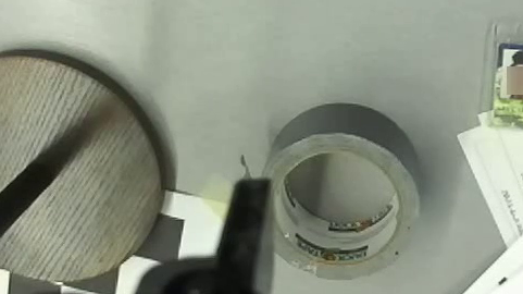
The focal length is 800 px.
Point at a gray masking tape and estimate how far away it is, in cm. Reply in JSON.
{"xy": [333, 247], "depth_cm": 53.1}
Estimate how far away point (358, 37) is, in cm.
50.7
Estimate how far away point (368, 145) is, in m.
0.485
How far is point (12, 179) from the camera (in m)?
0.528
